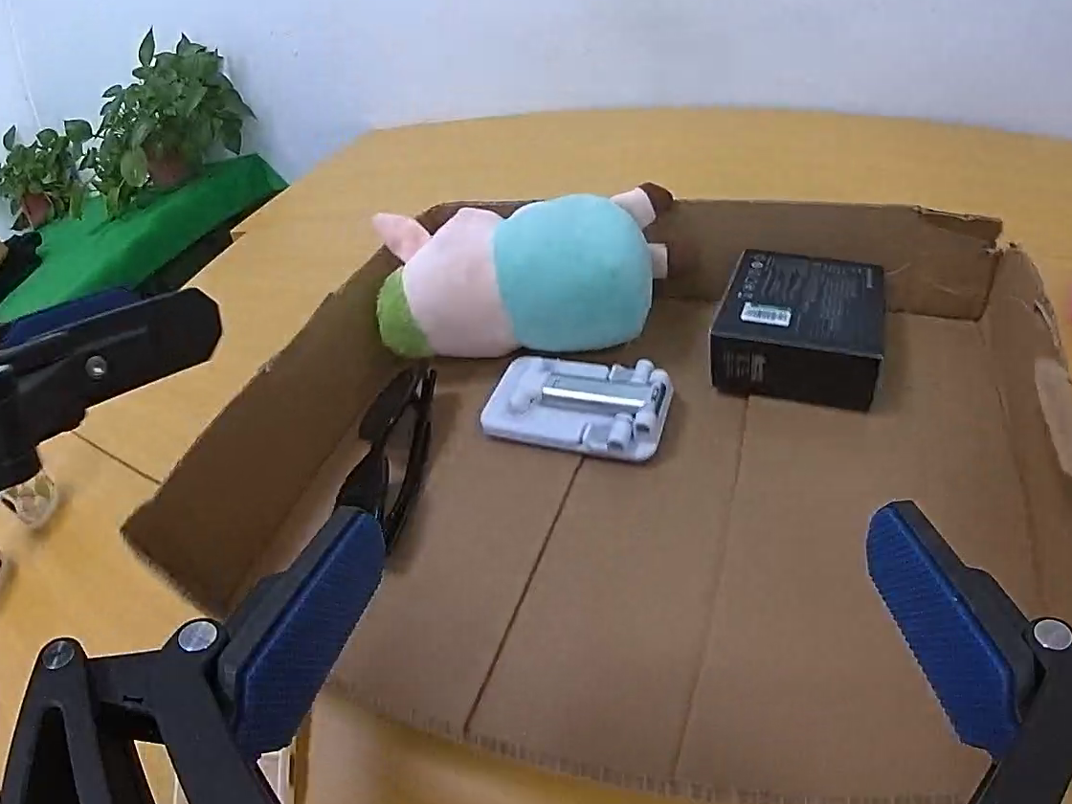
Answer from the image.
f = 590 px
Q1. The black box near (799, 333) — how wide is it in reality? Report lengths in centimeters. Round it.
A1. 10 cm.

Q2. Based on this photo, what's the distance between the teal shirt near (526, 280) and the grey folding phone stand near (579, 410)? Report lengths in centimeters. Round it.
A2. 8 cm.

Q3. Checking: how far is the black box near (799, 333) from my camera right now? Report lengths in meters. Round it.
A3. 0.31 m.

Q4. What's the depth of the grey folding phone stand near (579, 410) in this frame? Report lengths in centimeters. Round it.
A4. 33 cm.

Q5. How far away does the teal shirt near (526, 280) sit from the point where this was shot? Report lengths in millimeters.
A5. 346 mm.

